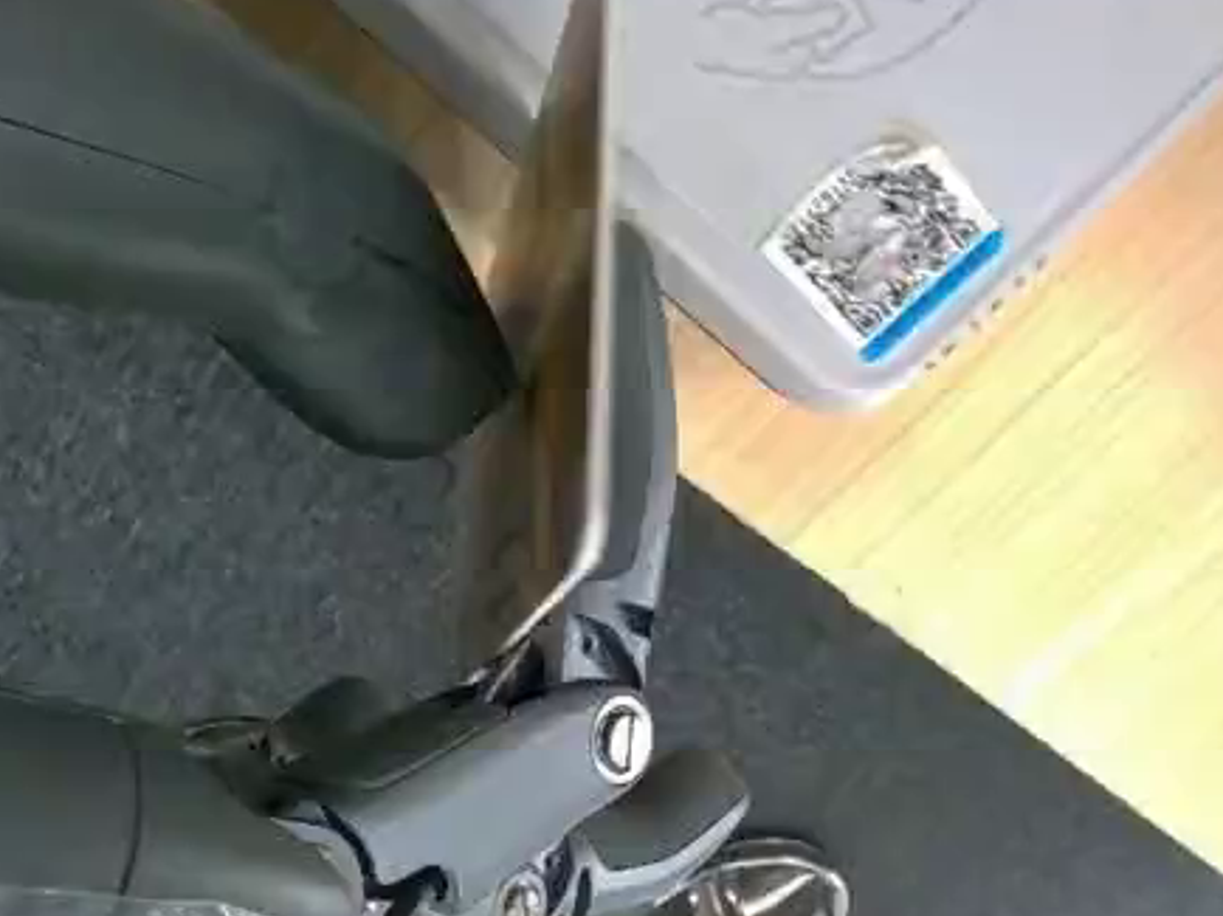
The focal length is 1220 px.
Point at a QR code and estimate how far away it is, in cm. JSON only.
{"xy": [889, 224], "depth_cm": 14.4}
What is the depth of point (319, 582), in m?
1.156
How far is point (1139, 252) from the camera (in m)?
0.194
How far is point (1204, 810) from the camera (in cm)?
29.0
